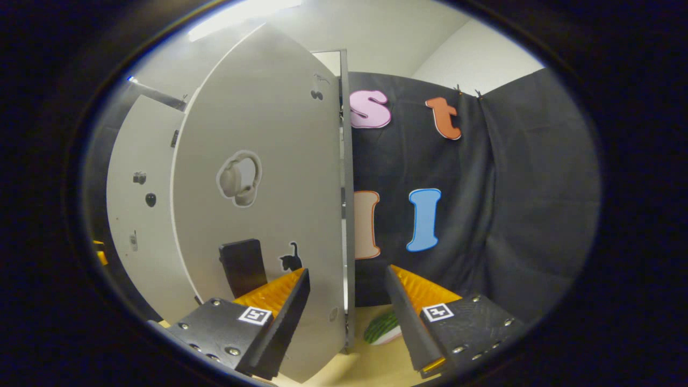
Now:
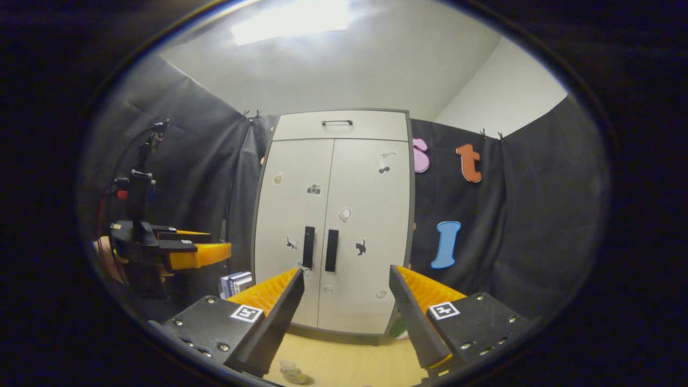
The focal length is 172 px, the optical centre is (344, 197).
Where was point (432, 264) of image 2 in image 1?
[408, 246]
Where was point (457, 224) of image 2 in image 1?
[435, 193]
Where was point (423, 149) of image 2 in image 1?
[382, 101]
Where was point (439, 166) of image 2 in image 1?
[404, 120]
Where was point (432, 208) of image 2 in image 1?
[401, 171]
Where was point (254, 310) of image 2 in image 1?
on the gripper
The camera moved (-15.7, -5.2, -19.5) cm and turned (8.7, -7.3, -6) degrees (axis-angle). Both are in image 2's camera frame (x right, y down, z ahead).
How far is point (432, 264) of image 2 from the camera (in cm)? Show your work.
In image 1: (408, 246)
Lens distortion: too large to triangulate
Estimated depth ~ 79.6 cm
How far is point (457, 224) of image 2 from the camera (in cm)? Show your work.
In image 1: (435, 193)
Lens distortion: too large to triangulate
Estimated depth ~ 81.1 cm
